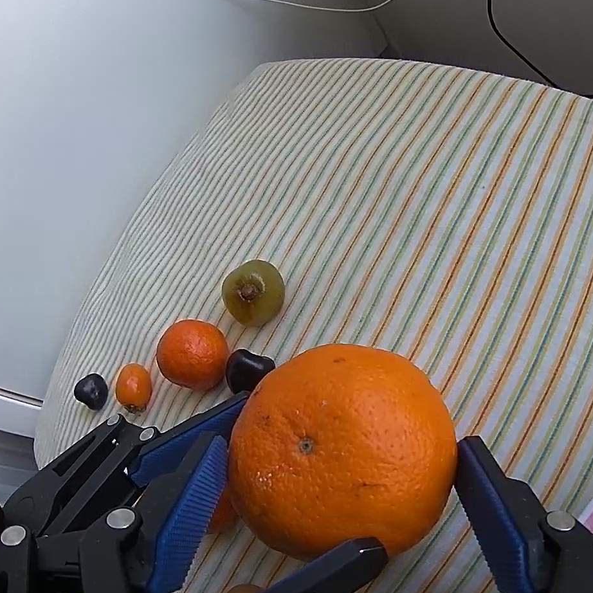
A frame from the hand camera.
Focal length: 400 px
Sliding the big orange at (352, 408) straight sideways in the image until it meets the green fruit at (254, 292), which direction would it travel: right or left? left
If the arms must not cross, with one working from the image's left and the other from its right, which object goes to the left arm, the big orange at (352, 408) or the mandarin at (193, 354)? the mandarin
Scanning the picture left to right like English text, which would you reach first, the kumquat or the green fruit at (254, 292)? the kumquat
With pixel columns counted from the left edge, is the centre column minus the striped cloth at (494, 241)'s column positive or negative? negative
Shifting the kumquat which way, left or right in the camera view, would widen the horizontal gap between it and the dark cherry at (247, 368)? left
From the viewpoint of someone looking out from the camera, is the striped cloth at (494, 241) on their left or right? right
